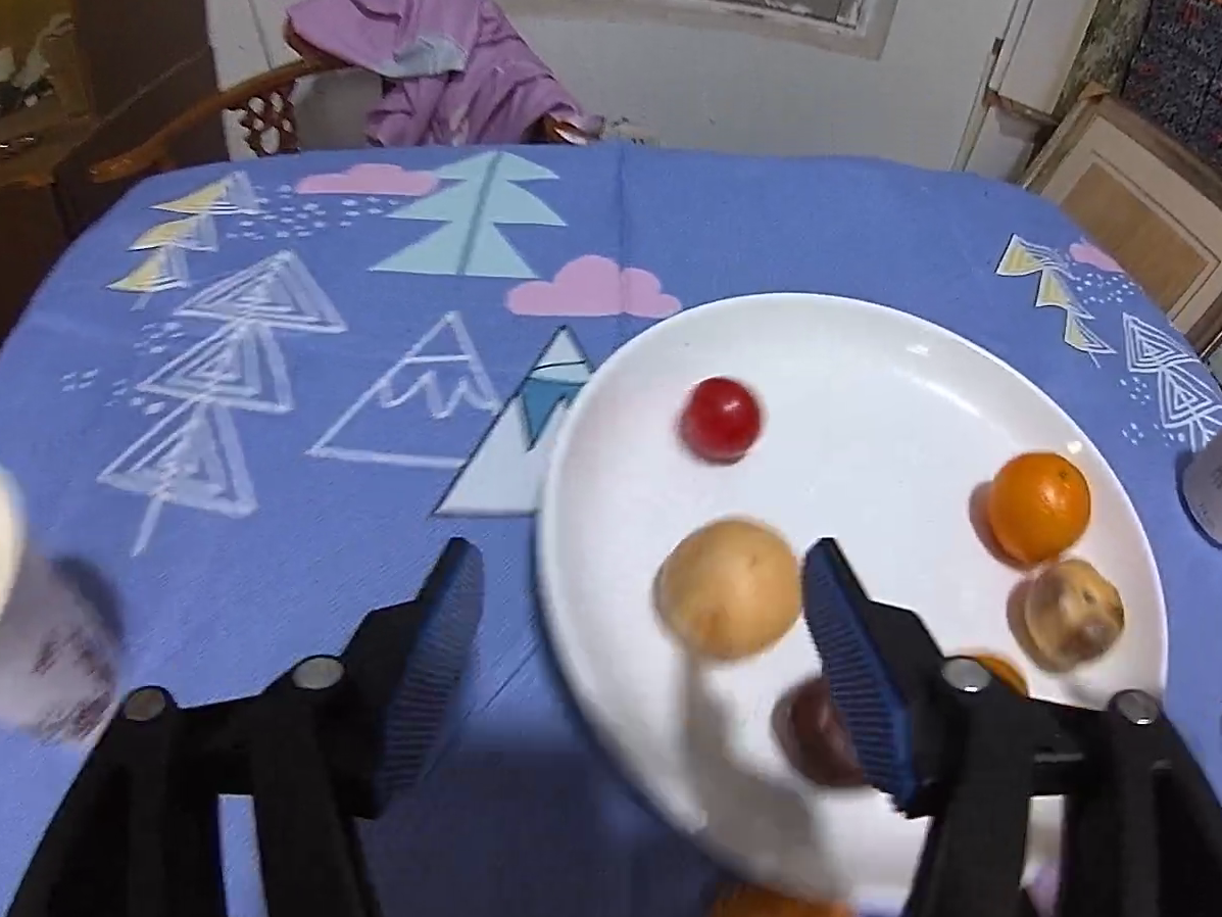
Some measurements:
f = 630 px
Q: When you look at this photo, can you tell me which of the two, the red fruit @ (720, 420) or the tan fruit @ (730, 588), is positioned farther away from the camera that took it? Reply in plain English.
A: The red fruit is further.
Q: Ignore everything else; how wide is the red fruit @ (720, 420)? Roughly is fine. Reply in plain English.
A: Maybe 3 cm.
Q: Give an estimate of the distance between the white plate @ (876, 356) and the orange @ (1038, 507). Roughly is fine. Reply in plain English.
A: Best guess: 11 cm.
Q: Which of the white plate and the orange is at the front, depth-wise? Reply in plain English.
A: That's the orange.
